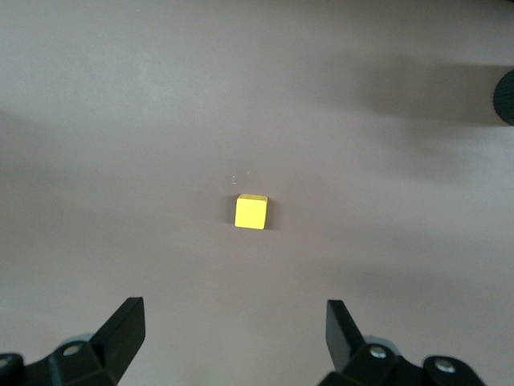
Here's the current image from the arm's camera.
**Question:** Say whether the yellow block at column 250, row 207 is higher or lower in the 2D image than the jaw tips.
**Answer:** The yellow block at column 250, row 207 is higher in the 2D image.

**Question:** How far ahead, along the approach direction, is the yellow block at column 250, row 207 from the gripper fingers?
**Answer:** Something like 356 millimeters.

